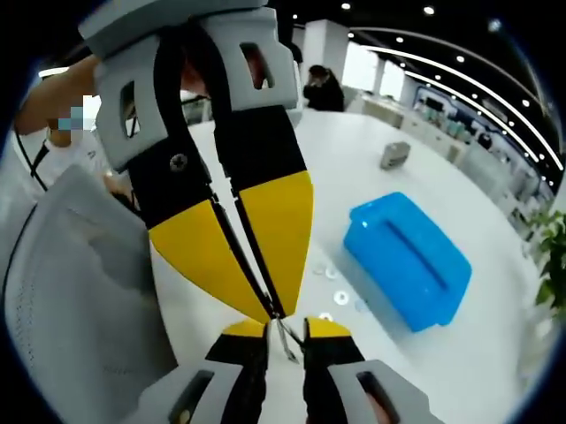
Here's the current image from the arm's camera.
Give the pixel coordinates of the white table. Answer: (371, 185)
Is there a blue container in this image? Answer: yes
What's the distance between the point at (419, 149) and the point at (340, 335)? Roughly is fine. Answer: 892 mm
